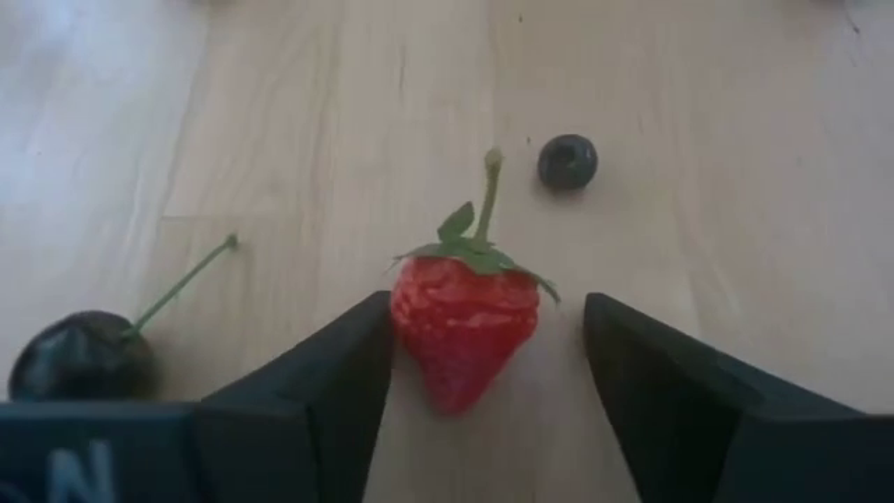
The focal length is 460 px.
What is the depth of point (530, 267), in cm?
11.1
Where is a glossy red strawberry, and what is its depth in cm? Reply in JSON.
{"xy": [464, 326], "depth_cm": 8.3}
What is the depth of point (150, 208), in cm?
12.0
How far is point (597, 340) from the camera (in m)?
0.097
